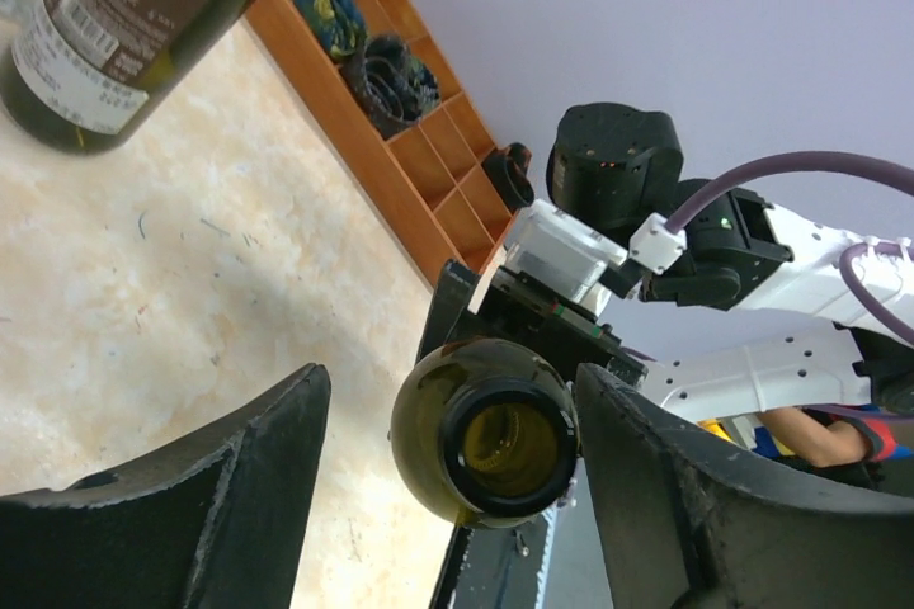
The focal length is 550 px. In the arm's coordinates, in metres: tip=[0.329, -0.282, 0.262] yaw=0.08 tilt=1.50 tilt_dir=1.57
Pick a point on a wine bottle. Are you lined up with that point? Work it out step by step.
Wine bottle: at (484, 440)
Spot straight below the gripper: (109, 518)
Error right in the image: about 0.009 m
Error up in the image: about -0.017 m (measured parallel to the ground, though from here the point appears above the landing spot)
Image right, in the arm's axes = (cos(yaw), sin(yaw)) = (cos(0.08), sin(0.08)) = (0.997, 0.080)
Image up, in the arm's axes = (-sin(yaw), cos(yaw)) = (-0.080, 0.997)
Move = error right * image right + error up * image up = 0.009 * (0.997, 0.080) + (-0.017) * (-0.080, 0.997) = (0.010, -0.016) m
New position = tip + move = (0.329, -0.282) + (0.010, -0.016) = (0.339, -0.298) m
Length of the move = sqrt(0.010^2 + (-0.016)^2) = 0.019 m
Lined up (within 0.02 m)? 0.019 < 0.02, so yes
